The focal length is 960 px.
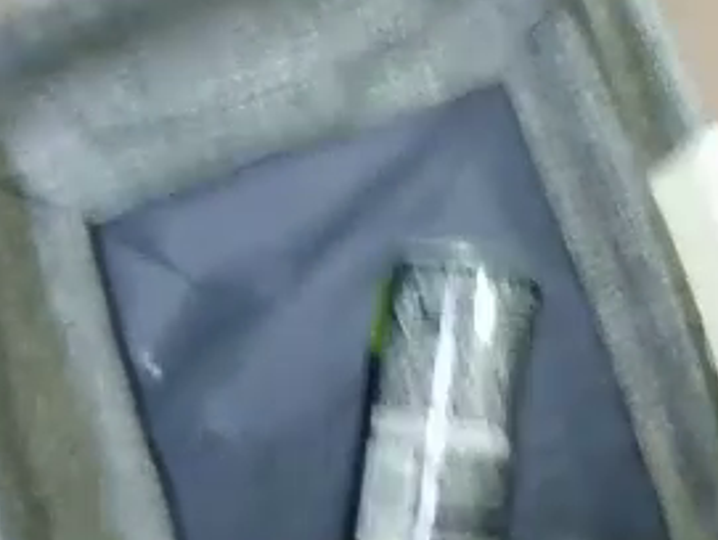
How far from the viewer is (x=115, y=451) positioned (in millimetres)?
324

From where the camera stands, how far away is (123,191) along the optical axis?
352 millimetres

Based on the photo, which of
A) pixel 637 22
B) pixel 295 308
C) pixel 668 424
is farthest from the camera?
pixel 295 308

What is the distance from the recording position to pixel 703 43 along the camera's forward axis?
34.8 cm

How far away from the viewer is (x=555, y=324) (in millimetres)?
327

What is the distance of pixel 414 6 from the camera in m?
0.33

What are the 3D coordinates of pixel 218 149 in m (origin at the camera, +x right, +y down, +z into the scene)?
(-0.051, -0.045, 0.350)

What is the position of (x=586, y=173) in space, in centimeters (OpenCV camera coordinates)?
(7.9, -3.5, 32.9)

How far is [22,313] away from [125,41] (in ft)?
0.32

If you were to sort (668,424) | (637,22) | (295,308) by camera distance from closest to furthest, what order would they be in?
(637,22) < (668,424) < (295,308)

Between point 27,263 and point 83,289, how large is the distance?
0.078 ft

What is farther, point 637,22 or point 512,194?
point 512,194

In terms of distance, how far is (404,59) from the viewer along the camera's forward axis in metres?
0.34

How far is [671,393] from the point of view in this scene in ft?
1.02

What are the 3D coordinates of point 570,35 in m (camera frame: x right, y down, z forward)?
(0.075, -0.085, 0.332)

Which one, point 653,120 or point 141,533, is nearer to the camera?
point 653,120

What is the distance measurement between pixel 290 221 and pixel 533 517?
0.14m

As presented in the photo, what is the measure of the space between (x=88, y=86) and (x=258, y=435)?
0.14 metres

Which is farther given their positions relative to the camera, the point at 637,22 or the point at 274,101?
the point at 274,101

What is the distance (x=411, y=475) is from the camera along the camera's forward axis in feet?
0.90

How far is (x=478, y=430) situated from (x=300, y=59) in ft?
0.48

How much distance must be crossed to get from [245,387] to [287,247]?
53mm

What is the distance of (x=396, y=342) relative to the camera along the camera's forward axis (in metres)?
0.29
